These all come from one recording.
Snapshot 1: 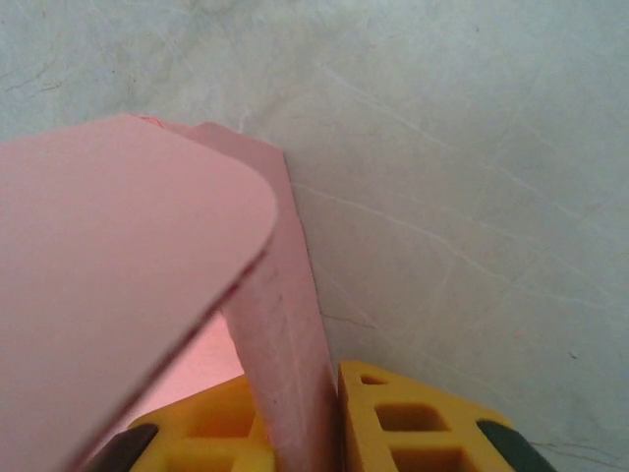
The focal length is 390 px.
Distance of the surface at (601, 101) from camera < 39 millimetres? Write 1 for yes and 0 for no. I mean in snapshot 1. 0
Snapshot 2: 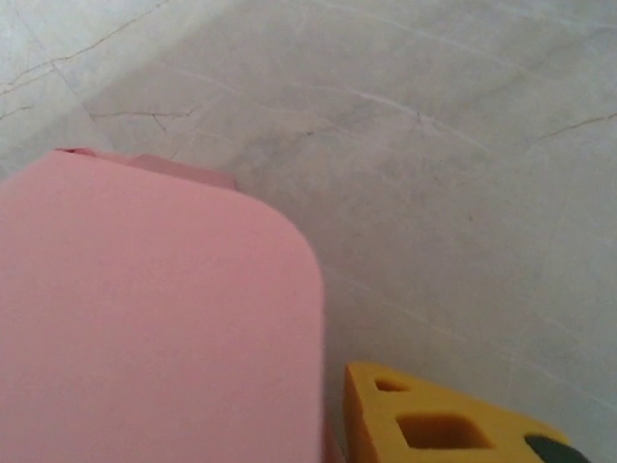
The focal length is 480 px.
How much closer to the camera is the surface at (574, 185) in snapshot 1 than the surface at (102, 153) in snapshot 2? 38 millimetres
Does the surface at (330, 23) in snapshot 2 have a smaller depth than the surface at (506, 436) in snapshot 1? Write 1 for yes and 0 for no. 0
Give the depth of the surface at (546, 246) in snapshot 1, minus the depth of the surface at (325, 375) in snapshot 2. -22 millimetres
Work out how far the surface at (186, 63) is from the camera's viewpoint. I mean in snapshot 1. around 103 millimetres
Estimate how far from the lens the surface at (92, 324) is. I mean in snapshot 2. around 66 millimetres
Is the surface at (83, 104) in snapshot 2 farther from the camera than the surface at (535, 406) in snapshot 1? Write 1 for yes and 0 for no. 1
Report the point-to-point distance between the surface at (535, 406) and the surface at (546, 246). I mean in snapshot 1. around 34 millimetres
